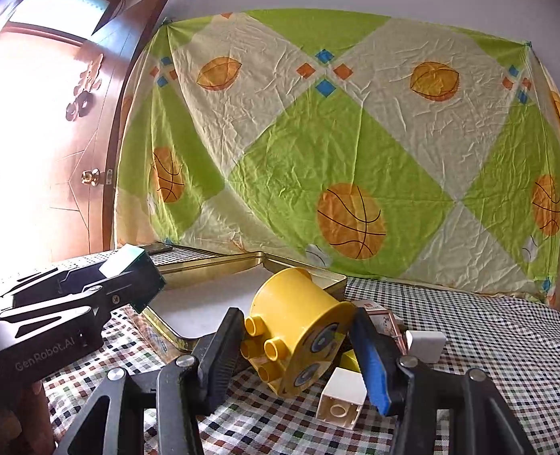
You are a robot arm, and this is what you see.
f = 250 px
1. Tell me the distance between the camera and the spot at pixel (x=166, y=63). Use mm.
~635 millimetres
2. what is the distance from camera to the spot at pixel (x=167, y=203) minus the distance to the spot at pixel (x=332, y=90)
Use mm.
~141 millimetres
3. Along the viewing direction, how far away is the spot at pixel (x=205, y=276)? Use mm.
~392 millimetres
4. How far away from the viewer does the spot at pixel (x=133, y=157) sit? Use mm.
~679 millimetres
5. The spot at pixel (x=315, y=50) is further than the spot at pixel (x=429, y=312) by how much? Use mm.
~146 millimetres
6. Tell me the distance between the spot at pixel (x=167, y=203) and the spot at pixel (x=205, y=276). Use mm.
~349 millimetres
7. Between the spot at pixel (x=332, y=90) and the spot at pixel (x=166, y=63), what's the distance? Use mm.
~576 millimetres
